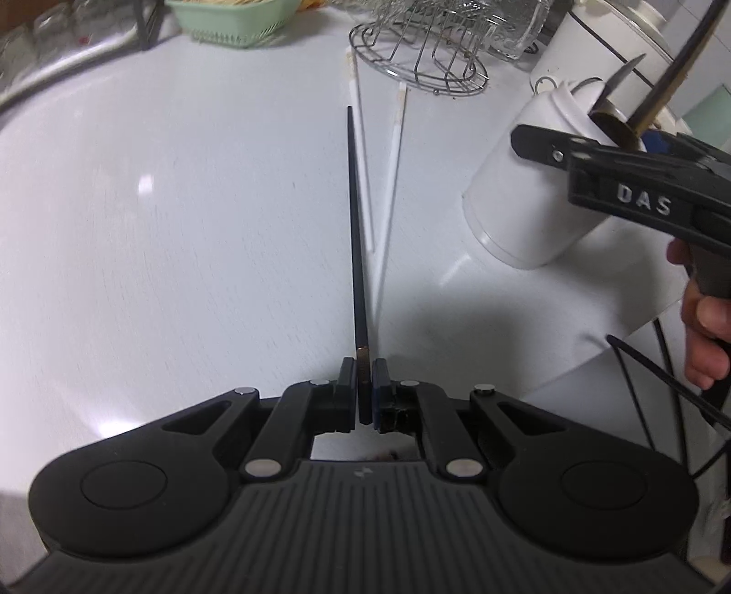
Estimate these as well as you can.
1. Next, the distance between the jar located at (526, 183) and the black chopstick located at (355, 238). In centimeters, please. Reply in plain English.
roughly 11.1 cm
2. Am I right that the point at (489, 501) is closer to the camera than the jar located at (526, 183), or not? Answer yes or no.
yes
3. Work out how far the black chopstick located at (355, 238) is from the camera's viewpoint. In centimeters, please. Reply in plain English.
Depth: 21.5 cm.
